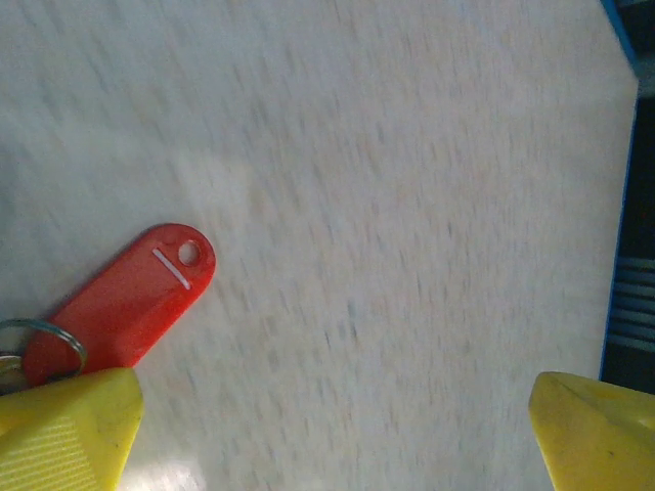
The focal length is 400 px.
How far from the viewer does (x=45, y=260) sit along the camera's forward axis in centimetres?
8.3

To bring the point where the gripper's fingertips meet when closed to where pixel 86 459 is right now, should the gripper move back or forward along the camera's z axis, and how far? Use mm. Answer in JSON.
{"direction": "back", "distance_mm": 18}

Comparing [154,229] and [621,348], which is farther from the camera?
[621,348]

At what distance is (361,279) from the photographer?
0.16 m

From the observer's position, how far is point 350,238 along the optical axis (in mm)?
150

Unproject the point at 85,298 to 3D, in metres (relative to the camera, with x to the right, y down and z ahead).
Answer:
(-0.054, 0.012, 0.088)

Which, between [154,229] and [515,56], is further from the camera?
[515,56]

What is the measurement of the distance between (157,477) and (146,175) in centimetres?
8.0

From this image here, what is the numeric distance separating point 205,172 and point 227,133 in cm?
1.3

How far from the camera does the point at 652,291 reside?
1.739ft

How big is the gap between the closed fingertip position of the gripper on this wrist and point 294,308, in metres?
0.04

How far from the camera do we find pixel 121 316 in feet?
0.30

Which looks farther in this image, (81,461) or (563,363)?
(563,363)

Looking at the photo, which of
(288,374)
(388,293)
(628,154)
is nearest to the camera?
(288,374)

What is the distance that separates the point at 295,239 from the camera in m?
0.13

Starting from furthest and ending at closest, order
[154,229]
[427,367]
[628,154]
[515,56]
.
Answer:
[628,154] > [515,56] > [427,367] > [154,229]

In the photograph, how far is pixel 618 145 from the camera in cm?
45.8

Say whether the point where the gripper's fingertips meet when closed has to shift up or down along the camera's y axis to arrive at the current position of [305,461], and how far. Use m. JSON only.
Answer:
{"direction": "down", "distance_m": 0.045}

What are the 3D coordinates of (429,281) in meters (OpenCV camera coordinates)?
(0.049, 0.018, 0.193)

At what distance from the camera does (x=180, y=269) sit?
4.00 inches

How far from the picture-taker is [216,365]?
11.5 cm

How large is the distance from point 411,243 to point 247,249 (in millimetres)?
86

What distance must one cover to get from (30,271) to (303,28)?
0.10 metres

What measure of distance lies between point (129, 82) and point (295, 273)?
0.07 m

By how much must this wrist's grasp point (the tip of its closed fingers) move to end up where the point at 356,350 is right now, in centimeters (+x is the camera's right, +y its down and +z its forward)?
(1.0, 0.8, 6.6)

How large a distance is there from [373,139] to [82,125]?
99 mm

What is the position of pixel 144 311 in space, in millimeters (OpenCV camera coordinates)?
(-44, 16, 96)
